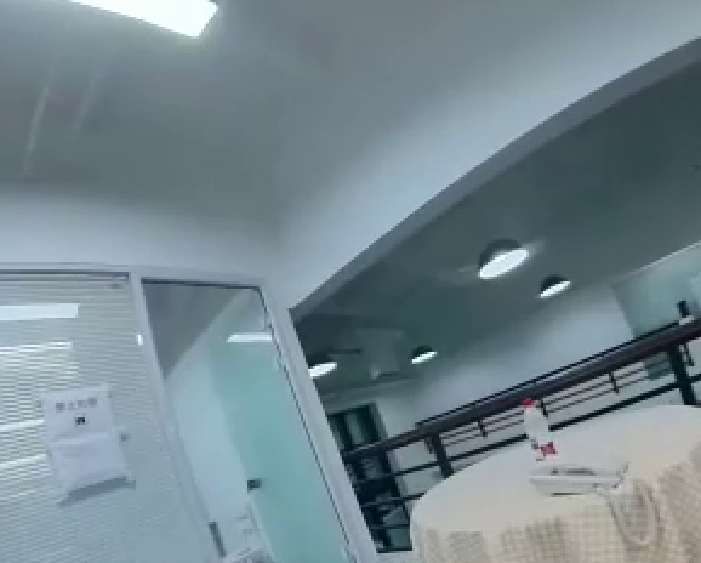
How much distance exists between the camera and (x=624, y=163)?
430.9 centimetres

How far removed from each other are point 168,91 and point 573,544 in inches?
127.37

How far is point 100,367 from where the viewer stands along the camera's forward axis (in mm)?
1619

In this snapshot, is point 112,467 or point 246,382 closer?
point 112,467

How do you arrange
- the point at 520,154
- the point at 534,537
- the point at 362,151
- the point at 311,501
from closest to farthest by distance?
the point at 534,537
the point at 520,154
the point at 311,501
the point at 362,151

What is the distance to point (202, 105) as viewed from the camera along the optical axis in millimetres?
2704

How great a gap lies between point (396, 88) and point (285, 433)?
2.464 m

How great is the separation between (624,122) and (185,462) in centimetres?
528.8

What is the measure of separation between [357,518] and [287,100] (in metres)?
3.149

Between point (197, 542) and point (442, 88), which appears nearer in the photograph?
point (197, 542)

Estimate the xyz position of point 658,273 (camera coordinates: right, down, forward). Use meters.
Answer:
(5.355, -0.508, 5.460)

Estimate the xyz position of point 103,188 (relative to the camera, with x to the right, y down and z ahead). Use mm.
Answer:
(-1601, -699, 2262)

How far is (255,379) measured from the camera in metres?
2.661

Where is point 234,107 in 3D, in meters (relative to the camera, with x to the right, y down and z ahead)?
(-0.873, -1.361, 2.822)

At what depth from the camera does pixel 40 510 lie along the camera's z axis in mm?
1057

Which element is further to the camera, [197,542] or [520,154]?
[520,154]

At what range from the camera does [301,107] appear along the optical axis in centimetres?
300.1

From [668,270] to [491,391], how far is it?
4.041 metres

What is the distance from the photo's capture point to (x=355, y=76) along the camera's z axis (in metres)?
2.683

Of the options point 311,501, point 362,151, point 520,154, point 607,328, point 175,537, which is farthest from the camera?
point 607,328

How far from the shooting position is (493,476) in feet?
3.546

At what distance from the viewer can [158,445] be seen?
1588 millimetres

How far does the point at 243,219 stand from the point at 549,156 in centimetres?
345.9
